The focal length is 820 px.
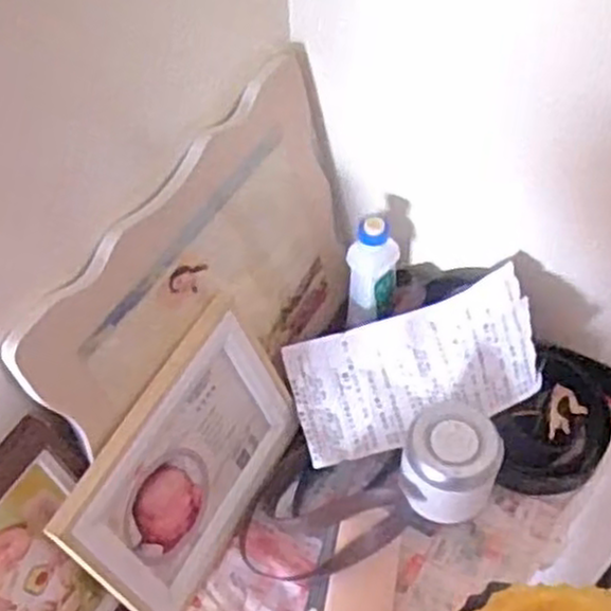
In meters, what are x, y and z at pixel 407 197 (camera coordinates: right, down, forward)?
(0.087, -0.093, 0.711)

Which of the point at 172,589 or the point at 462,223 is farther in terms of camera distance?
the point at 462,223

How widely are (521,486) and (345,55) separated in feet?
1.23

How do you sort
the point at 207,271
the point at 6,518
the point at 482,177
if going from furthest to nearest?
1. the point at 482,177
2. the point at 207,271
3. the point at 6,518

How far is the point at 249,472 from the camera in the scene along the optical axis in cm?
67.5

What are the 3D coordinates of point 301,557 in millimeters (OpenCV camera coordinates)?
(-3, 205, 659)

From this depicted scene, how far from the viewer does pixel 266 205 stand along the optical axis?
2.129 ft

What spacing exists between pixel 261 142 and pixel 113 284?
6.74 inches

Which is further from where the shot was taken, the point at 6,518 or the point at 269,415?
the point at 269,415

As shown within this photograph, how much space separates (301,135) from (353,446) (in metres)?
0.26

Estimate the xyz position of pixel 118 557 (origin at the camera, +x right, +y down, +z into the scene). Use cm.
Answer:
(-13.0, 17.4, 55.4)

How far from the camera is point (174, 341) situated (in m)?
0.58

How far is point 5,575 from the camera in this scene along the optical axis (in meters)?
0.53

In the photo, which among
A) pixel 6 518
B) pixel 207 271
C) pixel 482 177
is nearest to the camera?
pixel 6 518

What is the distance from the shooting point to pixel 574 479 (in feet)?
2.23

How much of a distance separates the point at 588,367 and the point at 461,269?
5.55 inches

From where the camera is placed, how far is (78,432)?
20.95 inches

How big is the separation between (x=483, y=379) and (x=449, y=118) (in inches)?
8.38

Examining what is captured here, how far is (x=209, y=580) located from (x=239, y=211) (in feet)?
0.97

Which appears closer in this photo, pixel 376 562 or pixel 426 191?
pixel 376 562

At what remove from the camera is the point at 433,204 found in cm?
70.6

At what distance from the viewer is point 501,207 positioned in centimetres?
68.5

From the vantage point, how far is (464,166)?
67.9 cm
